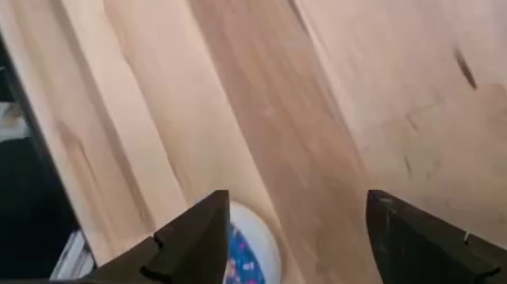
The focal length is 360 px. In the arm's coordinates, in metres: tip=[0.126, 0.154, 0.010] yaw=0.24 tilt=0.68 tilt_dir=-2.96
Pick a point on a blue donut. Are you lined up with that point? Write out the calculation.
Blue donut: pixel (246, 267)
Spot straight below the gripper: (349, 172)
Error right in the image ≈ -0.028 m
Error up in the image ≈ -0.039 m
Image right, in the arm's axes = (cos(yaw), sin(yaw)) = (cos(0.24), sin(0.24)) = (0.971, 0.238)
Image up, in the arm's axes = (-sin(yaw), cos(yaw)) = (-0.238, 0.971)
Move = error right · image right + error up · image up = -0.028 · (0.971, 0.238) + (-0.039) · (-0.238, 0.971) = (-0.018, -0.045) m
Goal = tip + move = (0.126, 0.154) + (-0.018, -0.045) = (0.108, 0.109) m
Distance to move = √((-0.018)² + (-0.045)²) = 0.048 m
Lined up (within 0.02 m)? 0.048 ≥ 0.02, so no
